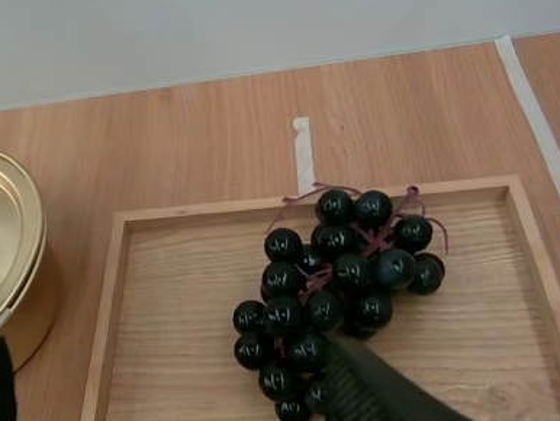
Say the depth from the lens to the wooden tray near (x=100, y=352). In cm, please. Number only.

31.9

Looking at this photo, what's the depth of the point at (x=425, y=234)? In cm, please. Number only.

31.6

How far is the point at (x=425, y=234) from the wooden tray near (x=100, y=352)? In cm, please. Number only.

19.6

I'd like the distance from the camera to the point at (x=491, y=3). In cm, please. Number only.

43.1

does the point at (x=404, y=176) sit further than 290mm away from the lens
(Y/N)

Y

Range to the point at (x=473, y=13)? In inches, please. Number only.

17.2

